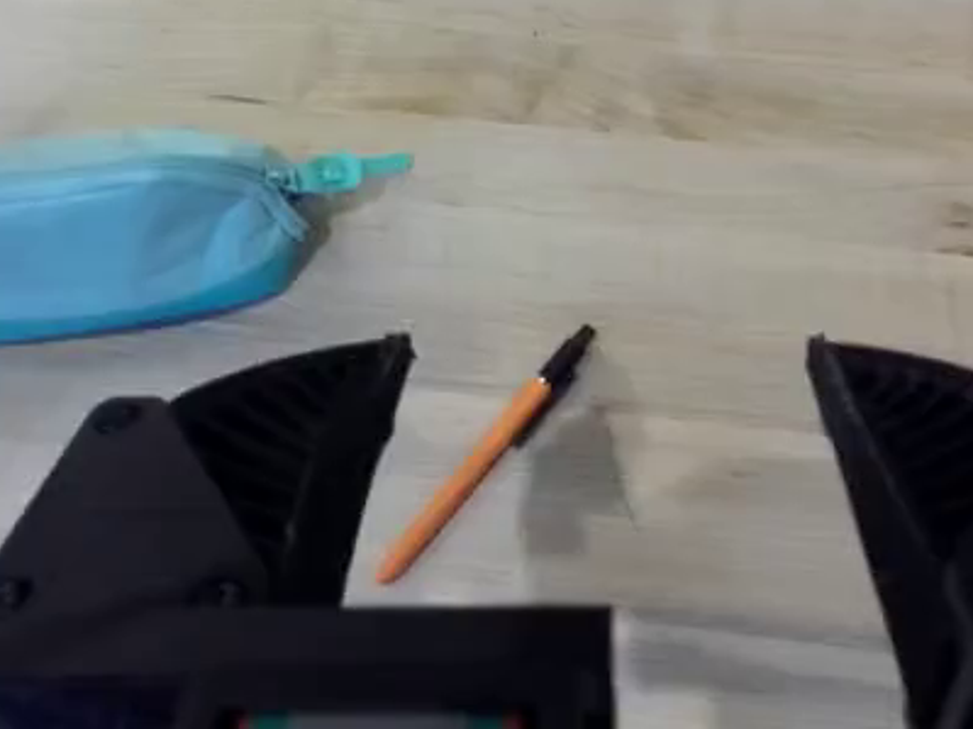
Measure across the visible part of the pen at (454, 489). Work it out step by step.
Real size: about 14.8 cm
Edge pixels: (376, 579), (594, 329)
Size in the image = sqrt((594 - 376)^2 + (579 - 329)^2) = 332 px
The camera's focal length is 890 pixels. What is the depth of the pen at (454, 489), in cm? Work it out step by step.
Distance = focal length * real size / size in the image = 890 * 14.8 / 332 = 39.7 cm
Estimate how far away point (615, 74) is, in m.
0.45
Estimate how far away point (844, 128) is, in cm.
43.8
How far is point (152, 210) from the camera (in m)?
0.36
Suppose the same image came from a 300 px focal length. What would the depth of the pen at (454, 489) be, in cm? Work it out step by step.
Distance = focal length * real size / size in the image = 300 * 14.8 / 332 = 13.4 cm
